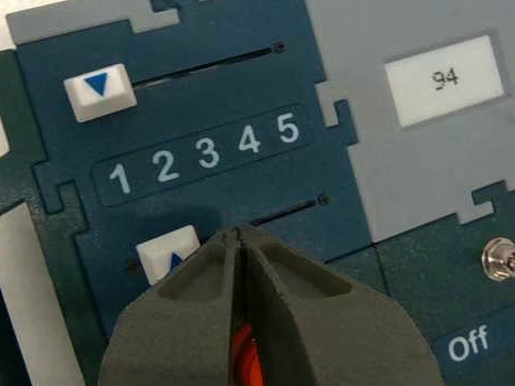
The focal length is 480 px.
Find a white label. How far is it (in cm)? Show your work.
Location: (443, 79)
Endpoints: (436, 50), (453, 110)
Size in pixels = √((453 - 436)² + (110 - 50)²) = 62 px
Actual size ≈ 2.4 cm
Depth = focal length · actual size / size in pixels = 480 · 2.4 / 62 = 18.6 cm
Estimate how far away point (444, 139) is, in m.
0.184
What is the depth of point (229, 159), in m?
0.165
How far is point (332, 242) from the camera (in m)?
0.172
